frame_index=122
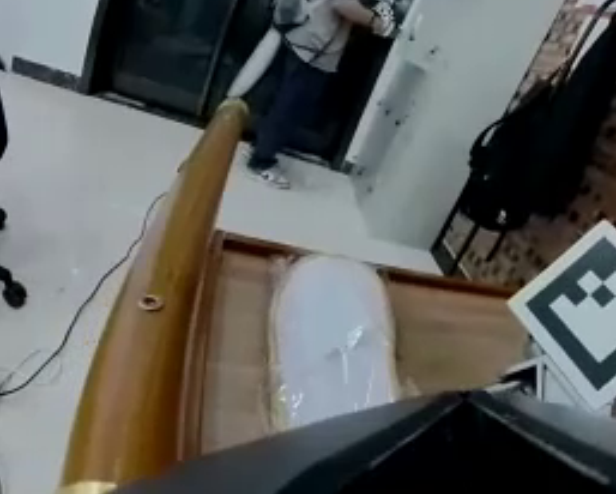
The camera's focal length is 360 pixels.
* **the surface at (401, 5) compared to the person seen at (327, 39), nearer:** the person seen at (327, 39)
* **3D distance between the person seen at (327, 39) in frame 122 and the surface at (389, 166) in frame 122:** 79 centimetres
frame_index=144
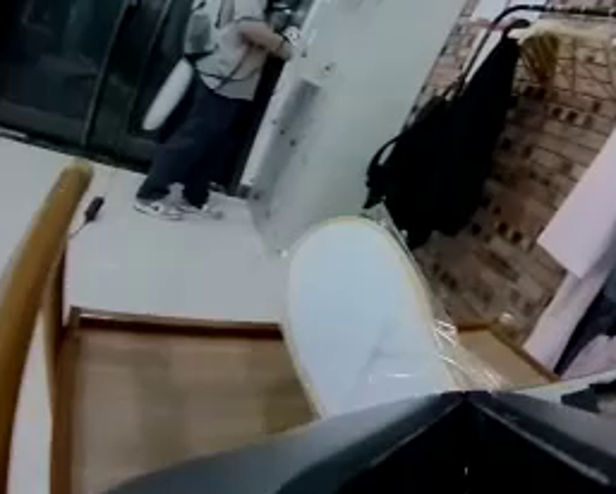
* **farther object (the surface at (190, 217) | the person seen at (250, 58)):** the surface at (190, 217)
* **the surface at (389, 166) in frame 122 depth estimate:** 205 centimetres
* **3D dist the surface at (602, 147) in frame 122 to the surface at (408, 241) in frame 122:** 119 centimetres
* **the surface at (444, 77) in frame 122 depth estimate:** 163 centimetres
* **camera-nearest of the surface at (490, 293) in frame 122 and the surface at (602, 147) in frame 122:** the surface at (490, 293) in frame 122
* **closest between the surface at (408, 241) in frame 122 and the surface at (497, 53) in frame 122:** the surface at (497, 53) in frame 122
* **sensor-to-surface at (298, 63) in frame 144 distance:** 188 centimetres
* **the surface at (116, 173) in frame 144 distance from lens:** 251 centimetres
